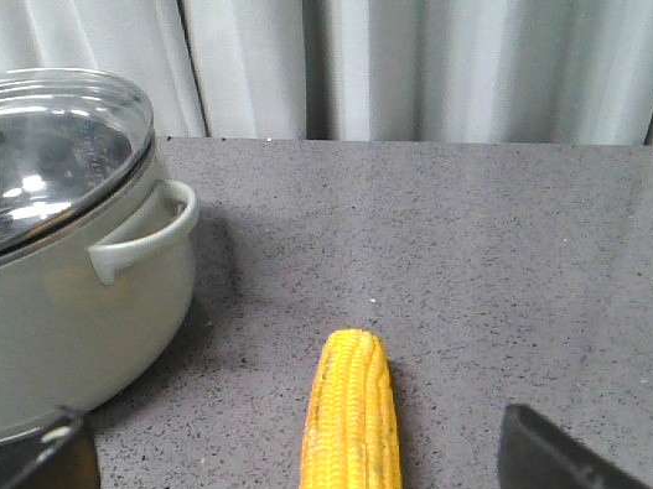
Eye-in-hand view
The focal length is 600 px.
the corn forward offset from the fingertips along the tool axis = 13.8cm
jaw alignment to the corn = 2.8cm right; 10.9cm down
